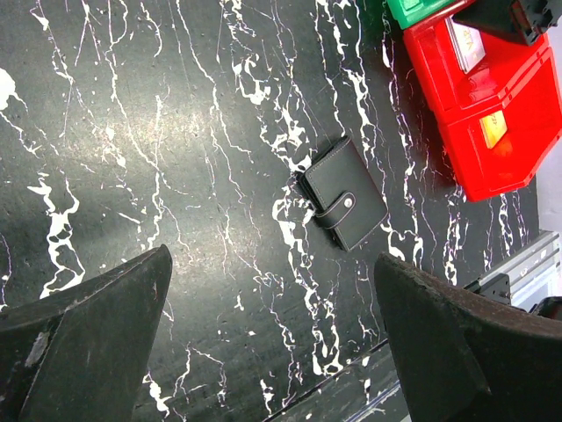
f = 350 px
The gap between the jaw tips and the card holder at [338, 184] is about 22.9 cm.
From the end effector fingertips to the green bin at [410, 17] it is 34.4 cm.
